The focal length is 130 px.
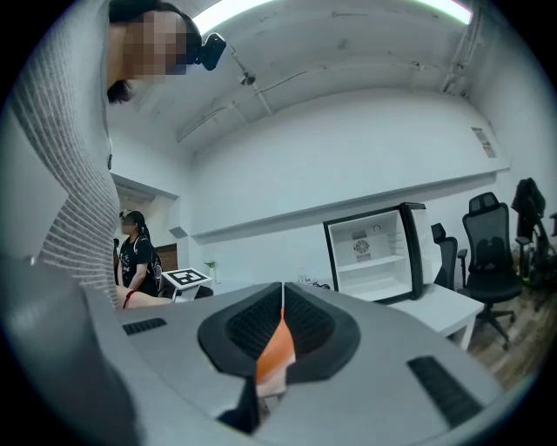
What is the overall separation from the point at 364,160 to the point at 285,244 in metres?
1.232

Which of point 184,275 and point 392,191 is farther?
point 392,191

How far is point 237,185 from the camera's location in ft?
5.527

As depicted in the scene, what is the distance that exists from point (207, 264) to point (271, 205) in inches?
52.64

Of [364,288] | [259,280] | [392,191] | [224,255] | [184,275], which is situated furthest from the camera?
[224,255]

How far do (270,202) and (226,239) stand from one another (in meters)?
0.863

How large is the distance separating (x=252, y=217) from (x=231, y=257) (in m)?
0.666

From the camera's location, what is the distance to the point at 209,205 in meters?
1.837

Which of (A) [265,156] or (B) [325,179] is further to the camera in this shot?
(A) [265,156]

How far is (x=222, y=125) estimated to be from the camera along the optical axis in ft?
6.188

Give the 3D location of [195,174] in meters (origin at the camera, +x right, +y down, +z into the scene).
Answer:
(-1.612, -0.869, 2.175)

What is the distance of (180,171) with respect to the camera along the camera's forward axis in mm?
2032

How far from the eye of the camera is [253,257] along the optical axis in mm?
1574

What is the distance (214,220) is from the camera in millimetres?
1739

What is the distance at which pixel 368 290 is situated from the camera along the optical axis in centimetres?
61.1

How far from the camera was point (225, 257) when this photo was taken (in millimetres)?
1734

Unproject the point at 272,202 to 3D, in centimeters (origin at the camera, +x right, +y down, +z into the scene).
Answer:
(-8.3, -19.8, 144.4)
